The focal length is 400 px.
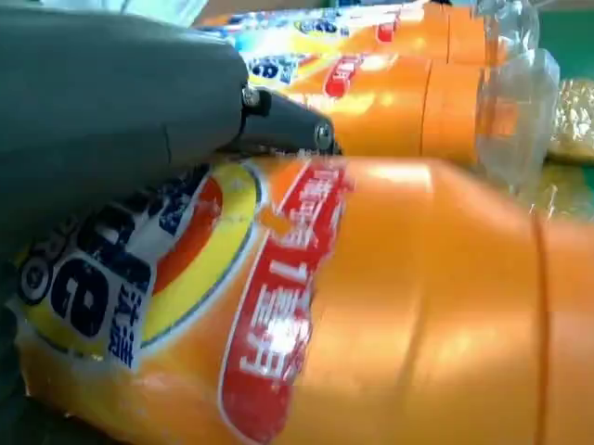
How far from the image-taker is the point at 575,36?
42.9cm

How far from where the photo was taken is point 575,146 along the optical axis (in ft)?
0.79

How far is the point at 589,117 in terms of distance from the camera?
0.864 ft

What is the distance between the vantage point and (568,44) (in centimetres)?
41.5
